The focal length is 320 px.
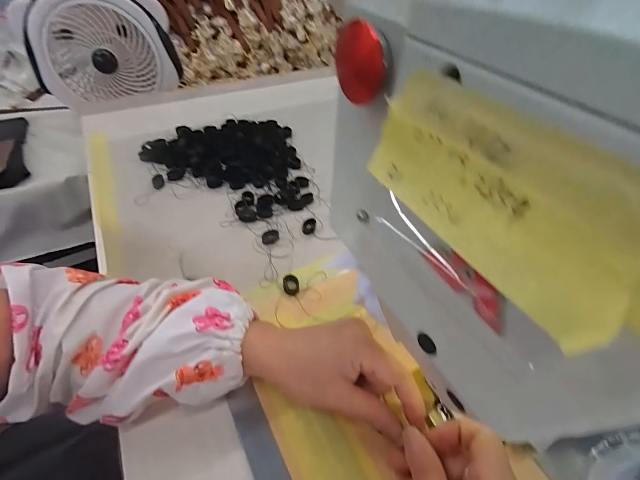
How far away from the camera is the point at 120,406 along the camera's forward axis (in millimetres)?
209

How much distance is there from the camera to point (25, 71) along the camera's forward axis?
2.600 ft

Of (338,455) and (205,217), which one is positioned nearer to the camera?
(338,455)

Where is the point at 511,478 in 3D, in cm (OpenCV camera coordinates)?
(10.0, 12.5, 16.9)

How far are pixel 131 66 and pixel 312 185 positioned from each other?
513 millimetres

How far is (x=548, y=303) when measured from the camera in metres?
0.07

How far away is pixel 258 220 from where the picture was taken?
0.39 metres

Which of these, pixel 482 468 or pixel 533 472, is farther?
pixel 533 472

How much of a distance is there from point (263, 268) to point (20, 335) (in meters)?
0.19

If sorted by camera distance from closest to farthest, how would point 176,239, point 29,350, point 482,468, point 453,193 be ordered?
point 453,193, point 482,468, point 29,350, point 176,239

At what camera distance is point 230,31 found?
0.81 meters

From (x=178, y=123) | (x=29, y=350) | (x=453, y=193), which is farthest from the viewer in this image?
(x=178, y=123)

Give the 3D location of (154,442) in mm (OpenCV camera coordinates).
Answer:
(-120, 146, 230)

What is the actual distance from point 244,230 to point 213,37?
700 mm

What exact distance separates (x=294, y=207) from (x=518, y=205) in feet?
1.11

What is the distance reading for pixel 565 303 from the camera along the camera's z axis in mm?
72

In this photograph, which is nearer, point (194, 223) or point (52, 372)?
point (52, 372)

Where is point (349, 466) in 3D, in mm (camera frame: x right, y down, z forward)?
(21, 159, 225)

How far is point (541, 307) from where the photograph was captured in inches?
2.97

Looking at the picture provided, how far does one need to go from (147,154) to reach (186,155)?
0.06 metres

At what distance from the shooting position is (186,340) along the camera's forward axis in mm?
216

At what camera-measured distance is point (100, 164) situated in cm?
44.8
